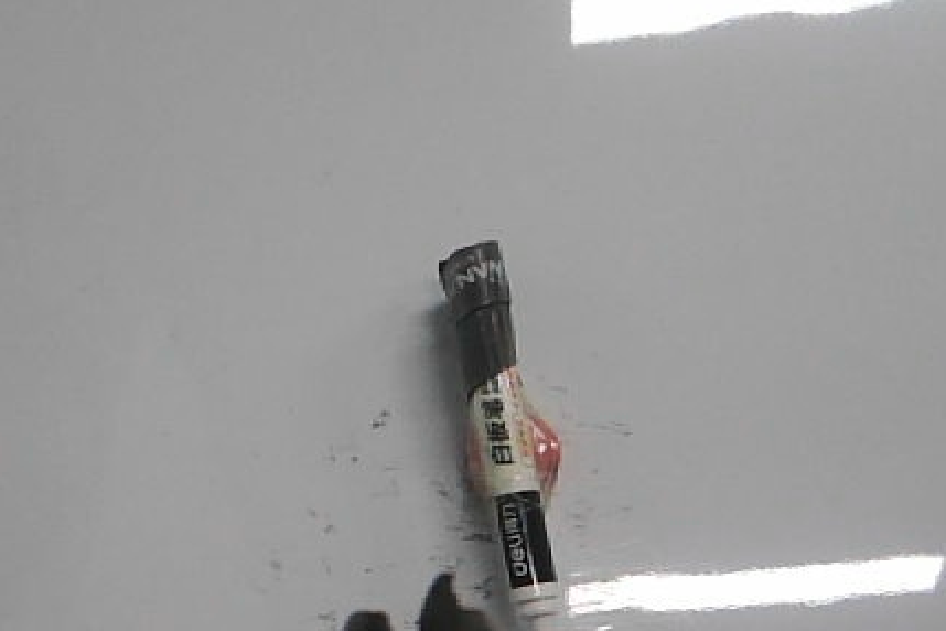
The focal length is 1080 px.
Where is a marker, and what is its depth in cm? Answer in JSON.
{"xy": [506, 433], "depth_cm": 32.6}
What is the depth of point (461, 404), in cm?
35.6
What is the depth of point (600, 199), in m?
0.368
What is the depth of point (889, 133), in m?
0.366
